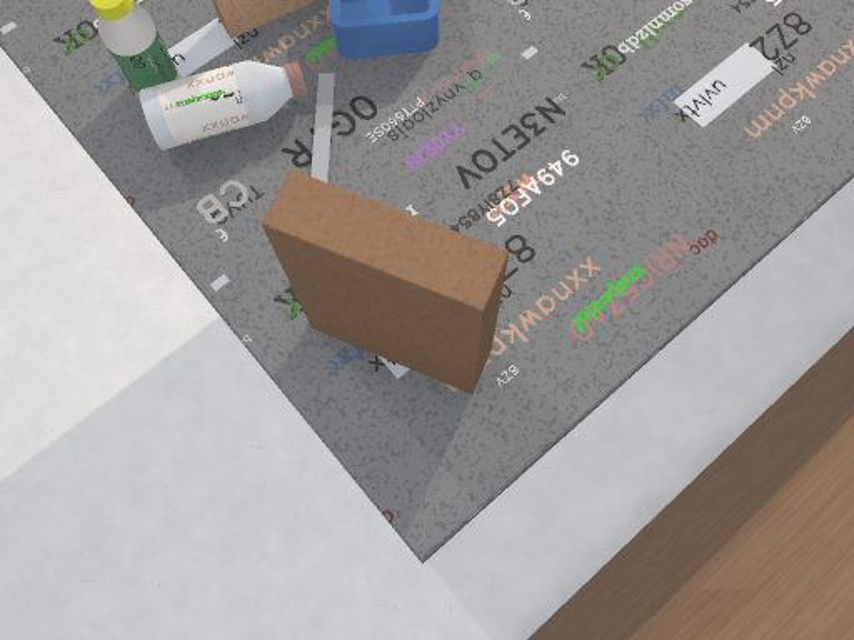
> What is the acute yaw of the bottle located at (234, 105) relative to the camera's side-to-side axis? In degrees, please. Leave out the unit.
18
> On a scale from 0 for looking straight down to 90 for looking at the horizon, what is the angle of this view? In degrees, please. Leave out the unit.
20
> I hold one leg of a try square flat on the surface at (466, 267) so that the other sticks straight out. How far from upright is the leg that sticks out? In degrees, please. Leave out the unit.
0
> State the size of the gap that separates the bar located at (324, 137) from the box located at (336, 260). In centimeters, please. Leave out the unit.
7.3
